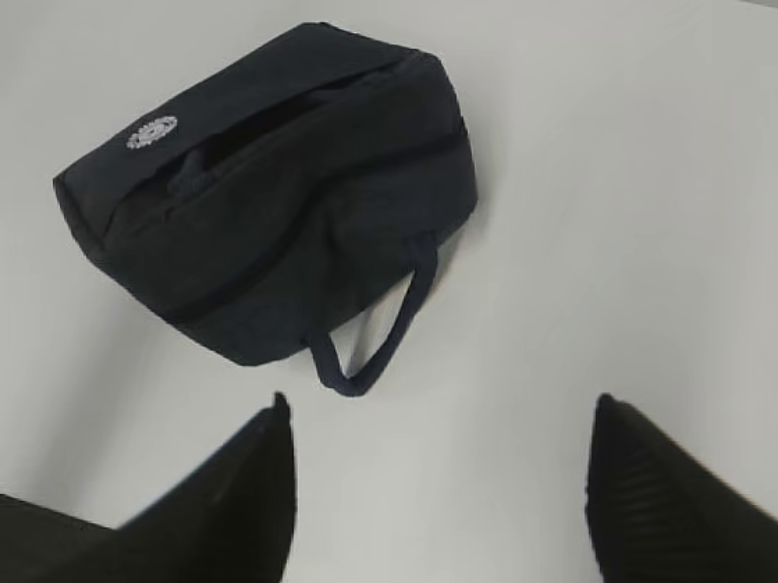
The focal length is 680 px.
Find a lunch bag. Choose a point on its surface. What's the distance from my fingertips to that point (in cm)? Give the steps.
Where the fingertips would meet: pixel (441, 451), depth ≈ 12.1 cm
Lunch bag: pixel (280, 182), depth ≈ 36.4 cm
Forward = object depth − fingertip depth = 36.4 − 12.1 = 24.3 cm
Right of the fingertips ≈ -8.8 cm
Down from the fingertips ≈ -9.2 cm
Total distance = √(forward² + right² + down²) = √(24.3² + (-8.8)² + (-9.2)²) = 27.4 cm
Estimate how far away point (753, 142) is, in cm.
57.2
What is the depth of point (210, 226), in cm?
34.7
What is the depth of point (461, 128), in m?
0.424
